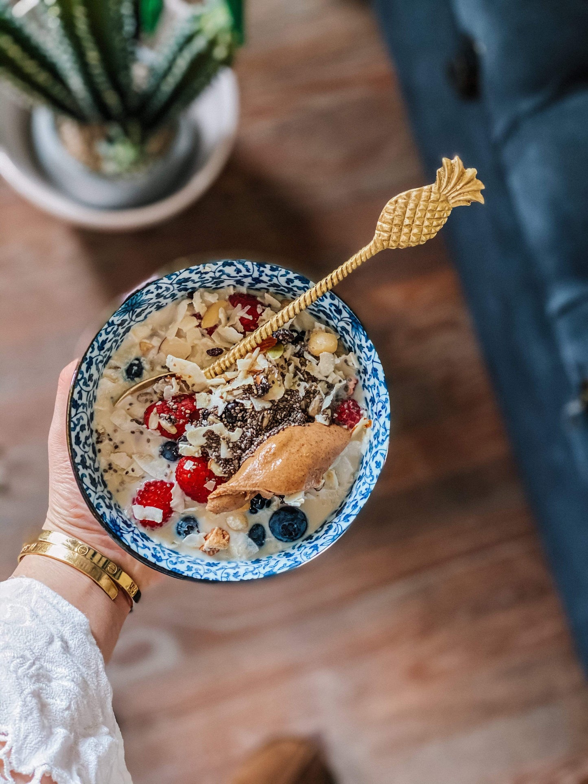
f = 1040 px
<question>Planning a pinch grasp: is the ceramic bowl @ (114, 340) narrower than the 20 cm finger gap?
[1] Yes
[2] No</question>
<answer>1</answer>
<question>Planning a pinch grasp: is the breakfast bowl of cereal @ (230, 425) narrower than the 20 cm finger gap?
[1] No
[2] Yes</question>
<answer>2</answer>
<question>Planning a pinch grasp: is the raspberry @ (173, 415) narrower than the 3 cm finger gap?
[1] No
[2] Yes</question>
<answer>2</answer>
